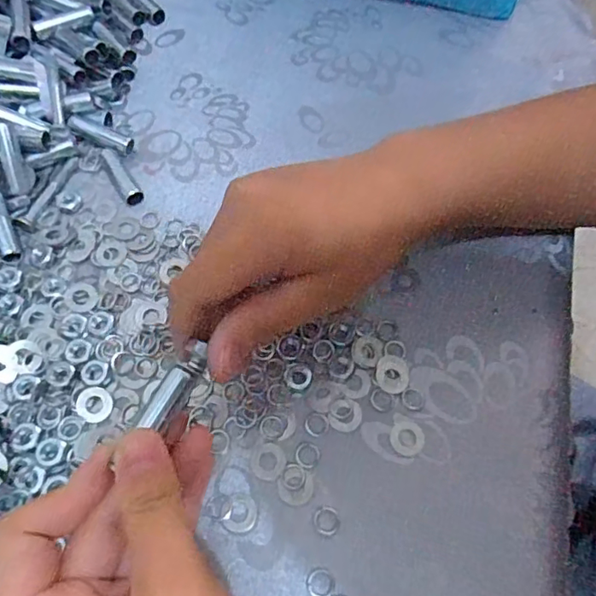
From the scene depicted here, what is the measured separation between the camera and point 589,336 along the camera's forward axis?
3.659 ft

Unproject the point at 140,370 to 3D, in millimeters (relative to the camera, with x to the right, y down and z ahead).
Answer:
(-79, 36, 270)

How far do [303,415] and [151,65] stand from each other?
265mm

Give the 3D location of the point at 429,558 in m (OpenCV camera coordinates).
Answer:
(0.057, 0.113, 0.235)

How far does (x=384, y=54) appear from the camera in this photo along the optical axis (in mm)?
379

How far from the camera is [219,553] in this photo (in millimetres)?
234

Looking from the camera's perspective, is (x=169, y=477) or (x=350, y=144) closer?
(x=169, y=477)

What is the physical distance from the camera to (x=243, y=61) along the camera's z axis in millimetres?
372

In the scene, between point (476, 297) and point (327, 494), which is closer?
point (327, 494)

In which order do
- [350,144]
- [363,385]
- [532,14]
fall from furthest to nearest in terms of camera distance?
[532,14]
[350,144]
[363,385]

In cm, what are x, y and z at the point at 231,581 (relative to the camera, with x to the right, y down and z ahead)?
(-2.8, 12.0, 22.8)

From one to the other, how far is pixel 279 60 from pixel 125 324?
21.9 cm

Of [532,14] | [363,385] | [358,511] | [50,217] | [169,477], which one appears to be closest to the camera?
[169,477]

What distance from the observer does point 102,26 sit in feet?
1.17

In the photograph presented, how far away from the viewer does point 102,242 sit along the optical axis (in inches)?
11.85

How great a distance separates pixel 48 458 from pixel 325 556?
0.428 ft

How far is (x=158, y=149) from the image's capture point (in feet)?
1.11

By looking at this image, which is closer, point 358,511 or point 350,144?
point 358,511

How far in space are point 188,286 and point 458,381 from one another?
14.7cm

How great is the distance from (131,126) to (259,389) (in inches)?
7.68

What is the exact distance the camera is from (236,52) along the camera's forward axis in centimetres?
37.6

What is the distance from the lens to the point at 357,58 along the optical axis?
374 mm

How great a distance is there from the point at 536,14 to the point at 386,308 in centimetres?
27.6
